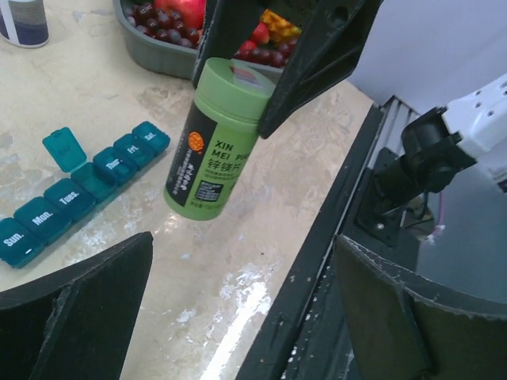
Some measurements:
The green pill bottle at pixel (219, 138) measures 4.6 cm across.
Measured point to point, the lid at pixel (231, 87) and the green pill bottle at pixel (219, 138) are 3.2 cm apart.
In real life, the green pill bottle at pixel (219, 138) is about 11.5 cm long.
